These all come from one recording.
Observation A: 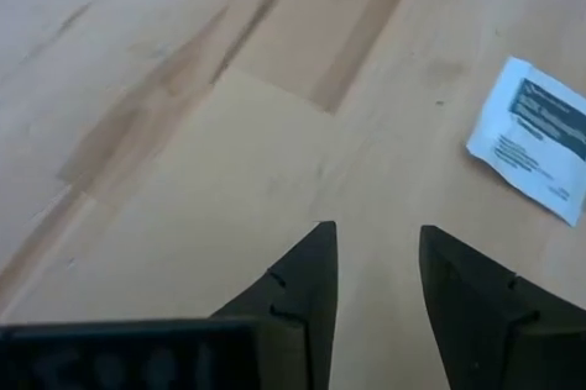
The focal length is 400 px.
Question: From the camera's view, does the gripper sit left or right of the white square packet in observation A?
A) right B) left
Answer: B) left

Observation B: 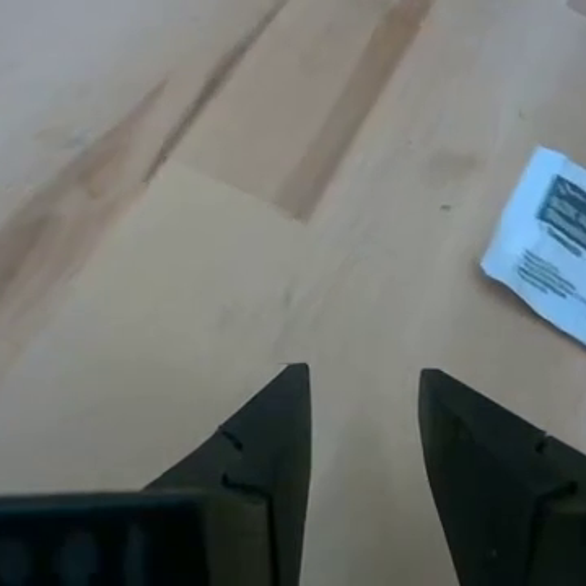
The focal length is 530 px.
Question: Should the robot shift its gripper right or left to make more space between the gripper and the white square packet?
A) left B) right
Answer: A) left

